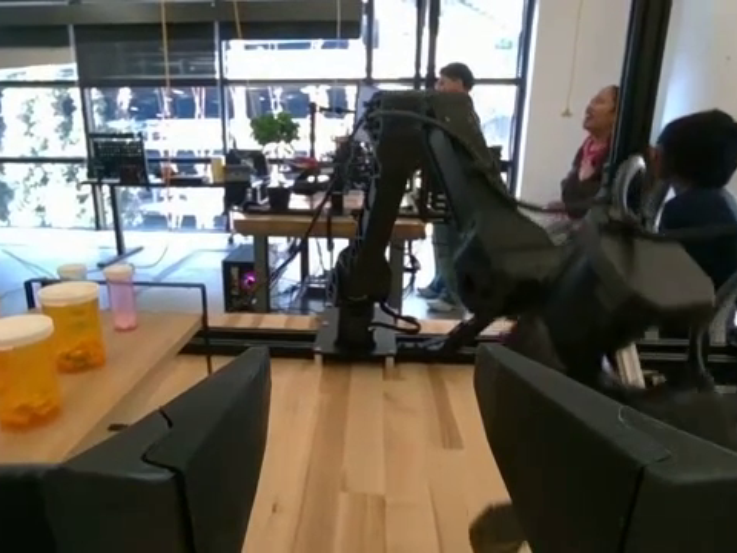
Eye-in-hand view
**In the camera's view, would moving the gripper a little to the left bring it sideways nearer to the white cap at column 19, row 331?**
Yes.

**Tapping the white cap at column 19, row 331 on its right edge sends it which way, toward the centre or away from the centre of the image?**
Away from the centre.

